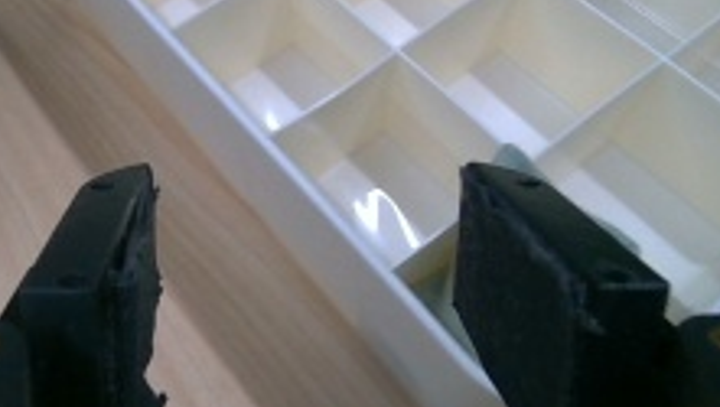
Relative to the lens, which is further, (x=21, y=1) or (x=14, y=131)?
(x=21, y=1)

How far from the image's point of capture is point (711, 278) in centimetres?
25.0

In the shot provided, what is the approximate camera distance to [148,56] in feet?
0.79

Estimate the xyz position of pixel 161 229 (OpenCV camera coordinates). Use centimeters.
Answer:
(-7.4, 1.0, 25.6)

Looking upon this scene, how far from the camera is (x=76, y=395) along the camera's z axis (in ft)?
0.22

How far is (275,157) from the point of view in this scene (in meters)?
0.18

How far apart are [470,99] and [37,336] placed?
0.789 feet

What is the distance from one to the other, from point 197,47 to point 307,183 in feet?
0.34

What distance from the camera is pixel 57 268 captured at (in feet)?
0.22

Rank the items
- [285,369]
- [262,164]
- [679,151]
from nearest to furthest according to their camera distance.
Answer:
[262,164]
[285,369]
[679,151]

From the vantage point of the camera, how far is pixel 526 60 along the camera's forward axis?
11.46 inches

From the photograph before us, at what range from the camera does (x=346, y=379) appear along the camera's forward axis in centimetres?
23.7

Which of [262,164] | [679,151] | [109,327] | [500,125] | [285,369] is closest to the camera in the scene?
[109,327]

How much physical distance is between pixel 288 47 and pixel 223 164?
0.219 feet

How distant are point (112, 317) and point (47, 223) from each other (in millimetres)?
208

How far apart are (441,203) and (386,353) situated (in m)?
0.06

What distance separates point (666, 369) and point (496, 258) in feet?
0.08

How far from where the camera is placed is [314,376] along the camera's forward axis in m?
0.24

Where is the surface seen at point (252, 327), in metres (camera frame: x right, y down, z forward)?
(-0.037, 0.042, 0.242)

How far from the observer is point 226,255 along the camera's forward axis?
254 mm

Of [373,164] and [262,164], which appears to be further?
[373,164]

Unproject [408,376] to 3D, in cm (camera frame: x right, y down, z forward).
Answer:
(1.4, 5.1, 21.9)

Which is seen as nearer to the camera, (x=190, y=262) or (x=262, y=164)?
(x=262, y=164)
